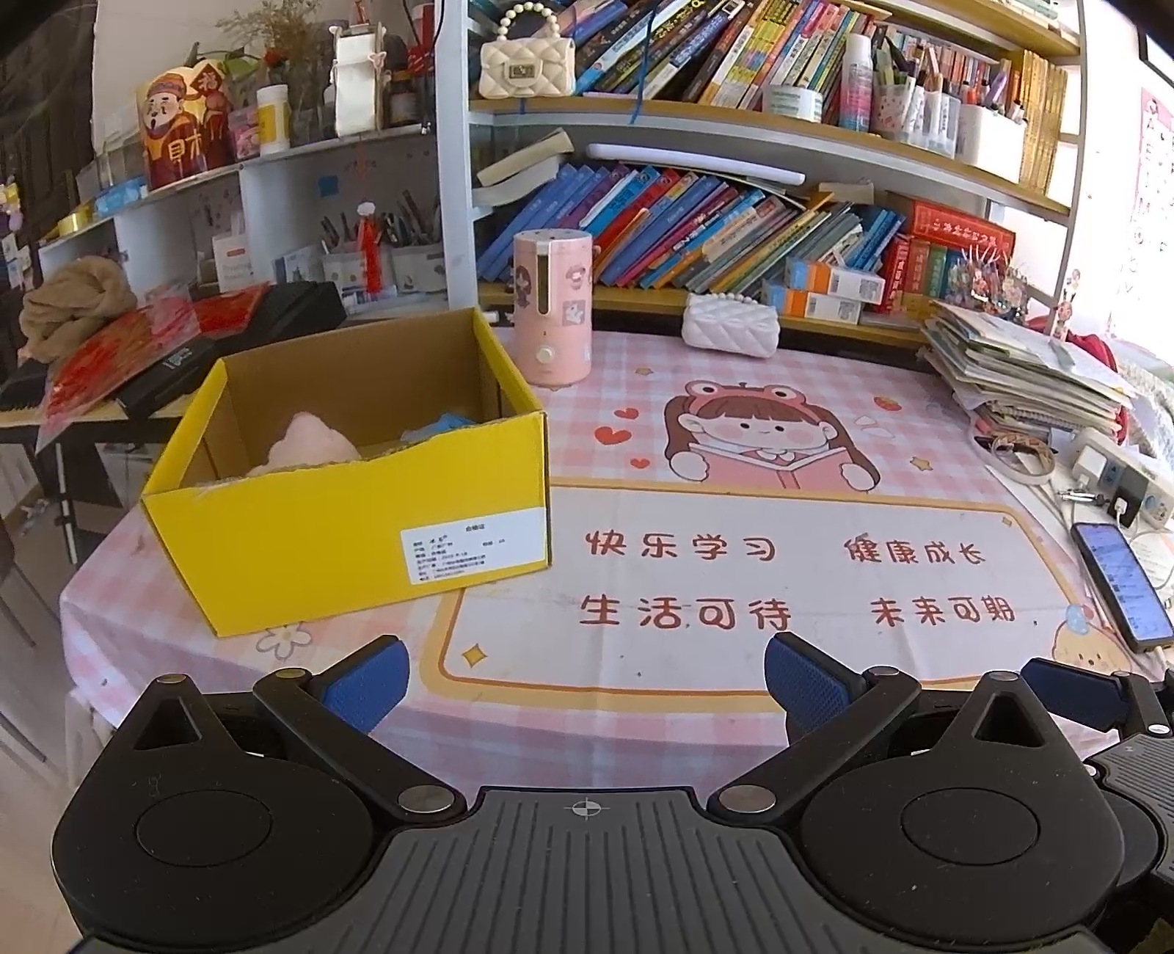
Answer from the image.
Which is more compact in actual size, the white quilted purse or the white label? white label
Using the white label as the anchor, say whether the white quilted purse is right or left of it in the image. right
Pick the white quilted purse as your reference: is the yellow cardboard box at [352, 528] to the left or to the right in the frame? left
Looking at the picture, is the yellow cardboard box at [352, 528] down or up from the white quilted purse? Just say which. down
